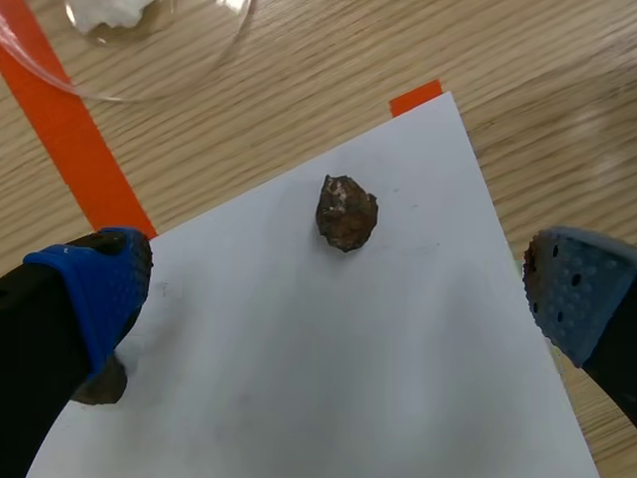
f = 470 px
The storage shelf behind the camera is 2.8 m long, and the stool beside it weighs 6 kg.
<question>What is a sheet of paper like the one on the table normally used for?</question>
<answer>Writing or printing on</answer>
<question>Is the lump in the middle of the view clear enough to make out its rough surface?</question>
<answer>Yes, its rough surface can be made out, though the image is a little soft.</answer>
<question>Please tell me the depth of the spot at 368,396 as seen from the camera. I need it in cm.</question>
<answer>approx. 19.0 centimeters</answer>
<question>I'd like to know which is nearer the camera: the spot at 378,347 or the spot at 26,134.</question>
<answer>the spot at 26,134</answer>
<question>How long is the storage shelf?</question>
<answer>2.8 m</answer>
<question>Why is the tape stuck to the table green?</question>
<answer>The tape on the table isn't green; it is orange-red.</answer>
<question>How far off is the spot at 370,152 from whoever took this picture? I need it in cm.</question>
<answer>approx. 17.0 centimeters</answer>
<question>In this picture, how far from the camera is the white paper sheet at 309,407? I need it in cm.</question>
<answer>approx. 18.8 centimeters</answer>
